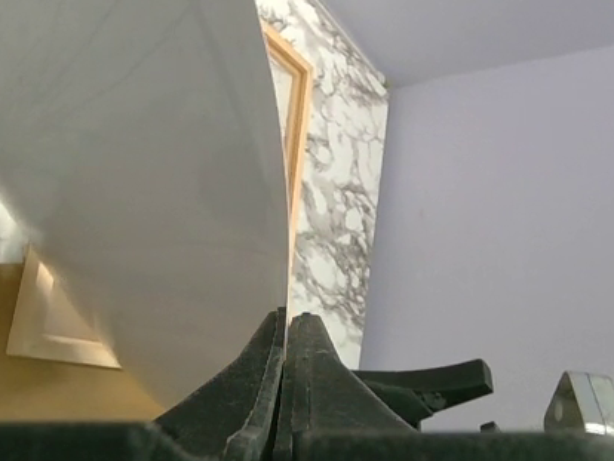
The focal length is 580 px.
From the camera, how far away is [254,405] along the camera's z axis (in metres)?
0.085

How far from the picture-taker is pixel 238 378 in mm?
97

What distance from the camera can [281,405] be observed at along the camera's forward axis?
8.7 cm

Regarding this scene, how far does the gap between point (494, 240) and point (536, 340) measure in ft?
0.546

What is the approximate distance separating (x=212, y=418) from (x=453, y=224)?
0.902 m

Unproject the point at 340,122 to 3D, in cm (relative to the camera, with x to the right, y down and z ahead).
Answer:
(5.2, -16.8, 91.4)

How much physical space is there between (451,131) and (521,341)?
0.381 metres

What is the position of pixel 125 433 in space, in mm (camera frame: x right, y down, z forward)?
(-11, 12, 33)

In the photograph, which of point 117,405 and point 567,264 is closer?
point 117,405

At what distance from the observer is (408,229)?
98.6 cm

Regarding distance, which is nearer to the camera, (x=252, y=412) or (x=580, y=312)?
(x=252, y=412)

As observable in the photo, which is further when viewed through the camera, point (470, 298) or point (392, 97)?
point (392, 97)

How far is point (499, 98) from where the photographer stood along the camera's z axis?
97.3cm

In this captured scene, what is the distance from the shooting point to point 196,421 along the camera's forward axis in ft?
0.256

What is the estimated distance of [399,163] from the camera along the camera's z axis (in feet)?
3.413

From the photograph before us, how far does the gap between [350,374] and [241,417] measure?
0.025m

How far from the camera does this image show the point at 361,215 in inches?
37.54

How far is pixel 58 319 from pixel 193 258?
0.350 m

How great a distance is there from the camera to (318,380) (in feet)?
0.313

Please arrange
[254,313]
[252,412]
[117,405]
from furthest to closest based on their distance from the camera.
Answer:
[117,405] → [254,313] → [252,412]

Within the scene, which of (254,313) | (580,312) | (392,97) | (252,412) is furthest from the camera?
(392,97)

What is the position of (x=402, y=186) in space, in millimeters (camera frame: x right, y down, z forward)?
(168, -77, 1022)

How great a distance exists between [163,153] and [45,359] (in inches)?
14.54
